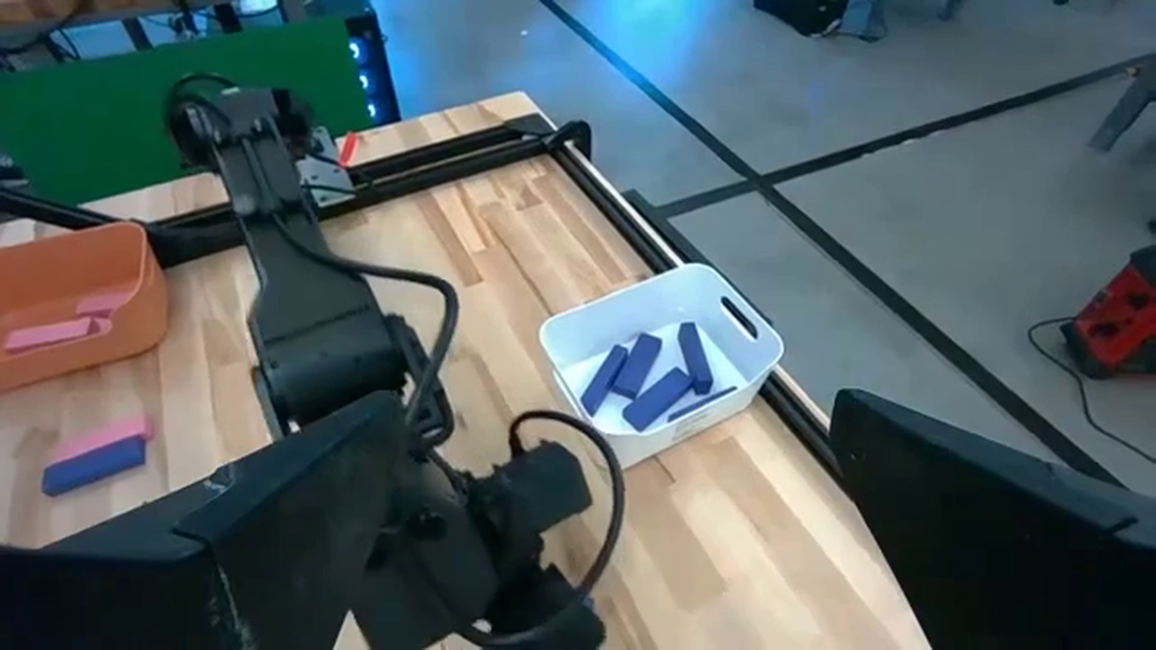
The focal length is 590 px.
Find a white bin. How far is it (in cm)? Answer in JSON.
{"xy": [683, 295], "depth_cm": 60.7}
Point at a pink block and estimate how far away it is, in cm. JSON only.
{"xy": [134, 427], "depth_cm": 55.0}
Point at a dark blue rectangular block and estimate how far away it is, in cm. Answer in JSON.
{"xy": [643, 352], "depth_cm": 59.8}
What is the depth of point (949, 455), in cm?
7.9
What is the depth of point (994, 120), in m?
2.53
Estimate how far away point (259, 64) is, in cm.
148.2
